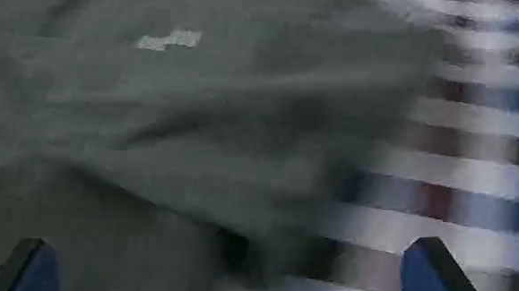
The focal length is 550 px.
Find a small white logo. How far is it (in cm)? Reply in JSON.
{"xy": [179, 37], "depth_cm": 35.9}
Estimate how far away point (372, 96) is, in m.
0.335
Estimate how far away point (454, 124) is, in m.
0.324
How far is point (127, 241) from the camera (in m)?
0.268
